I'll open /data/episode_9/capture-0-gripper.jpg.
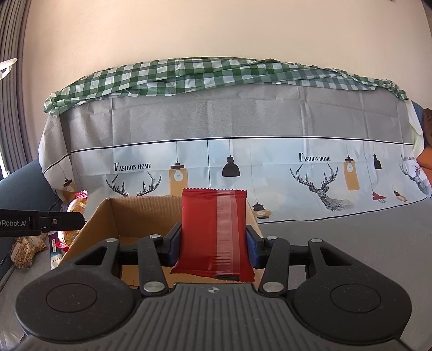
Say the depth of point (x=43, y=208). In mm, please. Around 445 millimetres.
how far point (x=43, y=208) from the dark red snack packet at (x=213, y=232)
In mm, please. Around 614 millimetres.
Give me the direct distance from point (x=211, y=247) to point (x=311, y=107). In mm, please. Around 664 millimetres.
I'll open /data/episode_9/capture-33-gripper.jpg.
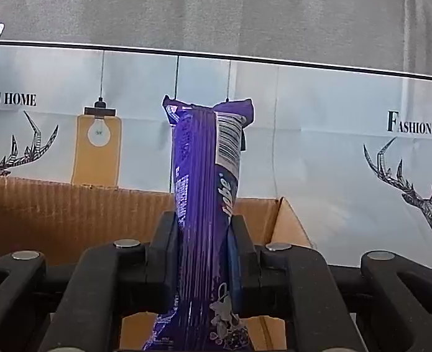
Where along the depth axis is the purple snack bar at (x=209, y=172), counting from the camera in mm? Around 139 millimetres.
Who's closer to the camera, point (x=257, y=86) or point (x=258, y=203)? Point (x=258, y=203).
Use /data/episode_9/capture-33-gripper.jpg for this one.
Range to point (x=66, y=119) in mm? Around 581 millimetres.
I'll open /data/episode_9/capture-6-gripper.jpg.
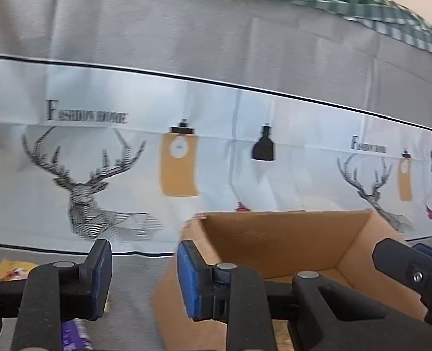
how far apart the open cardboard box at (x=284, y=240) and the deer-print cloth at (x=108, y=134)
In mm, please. Around 302 millimetres.
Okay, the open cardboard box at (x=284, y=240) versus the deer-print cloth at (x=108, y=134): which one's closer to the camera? The open cardboard box.
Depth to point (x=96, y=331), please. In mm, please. Around 327 millimetres.
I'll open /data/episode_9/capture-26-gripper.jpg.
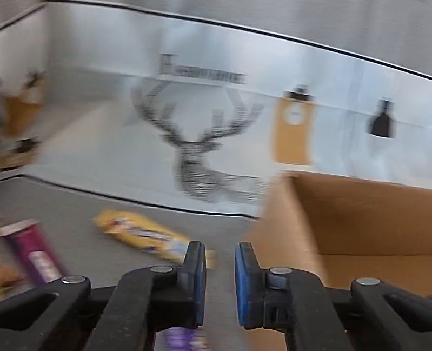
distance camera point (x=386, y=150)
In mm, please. Around 644 millimetres.
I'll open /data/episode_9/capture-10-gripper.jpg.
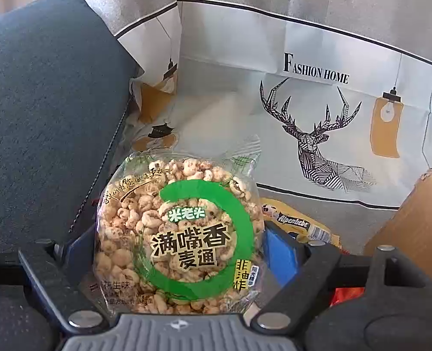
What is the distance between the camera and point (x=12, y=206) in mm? Around 152 millimetres.
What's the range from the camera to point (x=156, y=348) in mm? Around 56 millimetres.
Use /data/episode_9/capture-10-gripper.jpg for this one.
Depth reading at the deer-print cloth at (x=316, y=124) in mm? Around 503 millimetres.
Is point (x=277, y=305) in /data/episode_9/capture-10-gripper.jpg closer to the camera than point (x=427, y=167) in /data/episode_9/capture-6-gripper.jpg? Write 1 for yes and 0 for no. 1
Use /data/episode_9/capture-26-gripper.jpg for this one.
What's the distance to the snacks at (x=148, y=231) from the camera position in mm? Around 383 millimetres.
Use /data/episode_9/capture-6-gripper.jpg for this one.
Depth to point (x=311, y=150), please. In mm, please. Around 730 millimetres.
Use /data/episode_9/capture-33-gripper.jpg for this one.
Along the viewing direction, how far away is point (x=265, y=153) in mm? Around 612 millimetres.
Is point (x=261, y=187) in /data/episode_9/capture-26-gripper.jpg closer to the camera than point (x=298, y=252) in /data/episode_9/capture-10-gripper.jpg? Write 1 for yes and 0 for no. 0
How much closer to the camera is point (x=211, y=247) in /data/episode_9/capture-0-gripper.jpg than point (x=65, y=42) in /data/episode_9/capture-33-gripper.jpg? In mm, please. 445 millimetres.
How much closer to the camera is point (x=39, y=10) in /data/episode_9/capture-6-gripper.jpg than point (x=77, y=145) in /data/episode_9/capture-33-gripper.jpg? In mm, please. 156 millimetres.
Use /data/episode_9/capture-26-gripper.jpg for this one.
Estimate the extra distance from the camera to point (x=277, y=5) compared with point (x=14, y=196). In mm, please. Around 147 millimetres.
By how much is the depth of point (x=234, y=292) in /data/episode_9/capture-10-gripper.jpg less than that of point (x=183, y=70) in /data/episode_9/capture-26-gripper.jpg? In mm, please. 418 millimetres.
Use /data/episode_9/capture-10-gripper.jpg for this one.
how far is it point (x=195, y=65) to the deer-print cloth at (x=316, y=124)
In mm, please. Around 217 millimetres.
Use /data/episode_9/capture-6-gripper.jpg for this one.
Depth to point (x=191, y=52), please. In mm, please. Around 558 millimetres.
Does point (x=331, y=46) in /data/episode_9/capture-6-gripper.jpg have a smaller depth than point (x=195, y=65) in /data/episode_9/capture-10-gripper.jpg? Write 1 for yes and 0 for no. 0
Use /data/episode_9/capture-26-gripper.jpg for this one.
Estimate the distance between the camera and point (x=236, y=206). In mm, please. Around 482 millimetres.
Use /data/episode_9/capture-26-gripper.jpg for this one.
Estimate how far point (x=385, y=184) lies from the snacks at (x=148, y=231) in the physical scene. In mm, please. Around 235 millimetres.
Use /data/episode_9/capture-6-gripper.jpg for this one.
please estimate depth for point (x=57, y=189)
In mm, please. Around 489 millimetres.
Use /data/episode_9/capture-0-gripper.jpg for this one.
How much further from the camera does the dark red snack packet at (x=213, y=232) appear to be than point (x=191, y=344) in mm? Around 83 millimetres.
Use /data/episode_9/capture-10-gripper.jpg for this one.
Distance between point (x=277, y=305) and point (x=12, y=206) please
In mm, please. Around 150 millimetres.
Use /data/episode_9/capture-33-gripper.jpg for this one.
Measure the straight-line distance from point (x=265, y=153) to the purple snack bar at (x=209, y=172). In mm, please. Around 478 millimetres.
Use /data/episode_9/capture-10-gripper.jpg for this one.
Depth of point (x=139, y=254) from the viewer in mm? Around 125 millimetres.
